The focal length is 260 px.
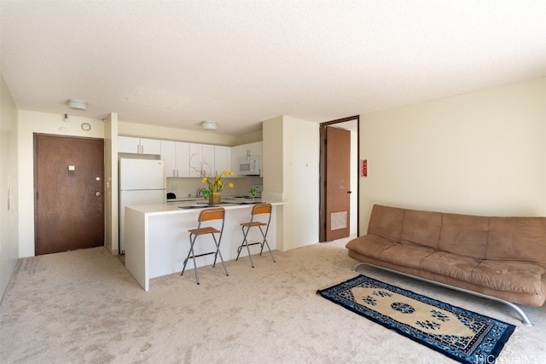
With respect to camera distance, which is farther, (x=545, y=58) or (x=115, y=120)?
(x=115, y=120)

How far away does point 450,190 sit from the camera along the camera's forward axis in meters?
3.34

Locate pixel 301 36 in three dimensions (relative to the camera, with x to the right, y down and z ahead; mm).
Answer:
(217, -1106, 1968)

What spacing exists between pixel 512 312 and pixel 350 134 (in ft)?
12.9

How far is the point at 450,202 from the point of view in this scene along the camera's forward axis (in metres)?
3.35

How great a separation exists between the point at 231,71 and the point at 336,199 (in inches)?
137

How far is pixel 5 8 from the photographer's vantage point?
1.63 m

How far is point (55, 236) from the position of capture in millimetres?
4375

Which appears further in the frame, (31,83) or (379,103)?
(379,103)

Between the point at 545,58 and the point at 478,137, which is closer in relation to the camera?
the point at 545,58

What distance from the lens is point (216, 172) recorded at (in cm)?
582

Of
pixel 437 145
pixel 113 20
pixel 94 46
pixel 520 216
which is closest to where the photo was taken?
pixel 113 20

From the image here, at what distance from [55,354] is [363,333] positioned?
2.33 meters

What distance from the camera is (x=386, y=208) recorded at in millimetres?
3758

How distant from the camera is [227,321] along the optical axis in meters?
2.29

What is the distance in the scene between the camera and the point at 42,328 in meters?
2.19

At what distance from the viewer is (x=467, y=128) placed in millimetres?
3189

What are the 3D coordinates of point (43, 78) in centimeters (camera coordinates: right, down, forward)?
(-244, -110, 275)

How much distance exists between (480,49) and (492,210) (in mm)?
1888

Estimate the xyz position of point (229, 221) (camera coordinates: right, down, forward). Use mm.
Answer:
(-672, 612, 4047)

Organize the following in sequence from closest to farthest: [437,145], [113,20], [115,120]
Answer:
[113,20] < [437,145] < [115,120]

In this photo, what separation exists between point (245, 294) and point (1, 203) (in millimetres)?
2701

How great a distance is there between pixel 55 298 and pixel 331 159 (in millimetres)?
4546
